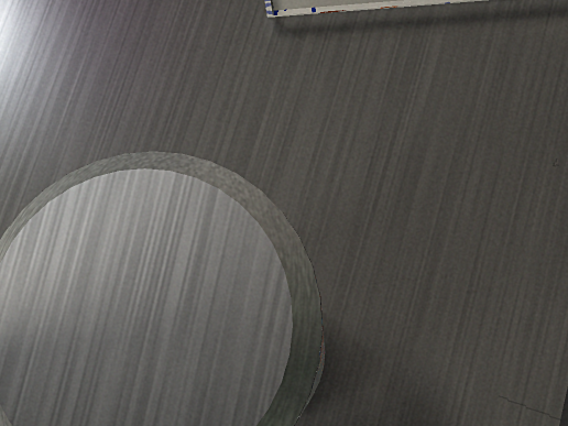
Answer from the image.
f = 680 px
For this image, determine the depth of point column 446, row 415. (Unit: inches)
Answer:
8.6 inches
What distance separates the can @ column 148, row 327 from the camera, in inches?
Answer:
3.7 inches
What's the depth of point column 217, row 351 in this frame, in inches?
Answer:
3.7 inches
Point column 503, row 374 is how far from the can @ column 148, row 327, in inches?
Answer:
6.2 inches
